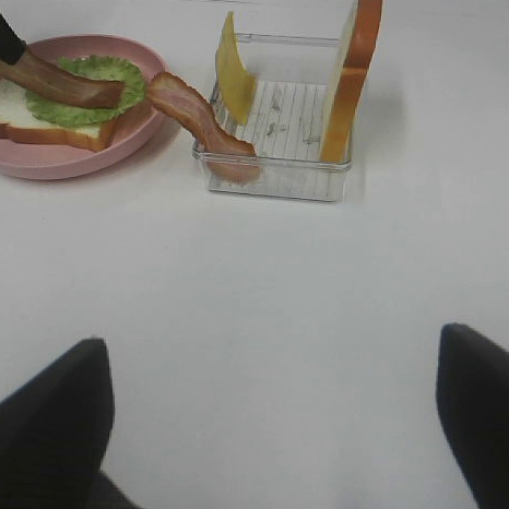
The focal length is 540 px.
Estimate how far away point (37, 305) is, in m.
0.414
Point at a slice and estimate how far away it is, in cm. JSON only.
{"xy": [359, 34], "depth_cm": 42.7}
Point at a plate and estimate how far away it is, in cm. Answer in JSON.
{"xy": [34, 162], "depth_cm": 50.8}
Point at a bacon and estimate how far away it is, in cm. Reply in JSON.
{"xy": [32, 72], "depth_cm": 51.5}
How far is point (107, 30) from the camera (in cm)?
66.2
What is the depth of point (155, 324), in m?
0.401
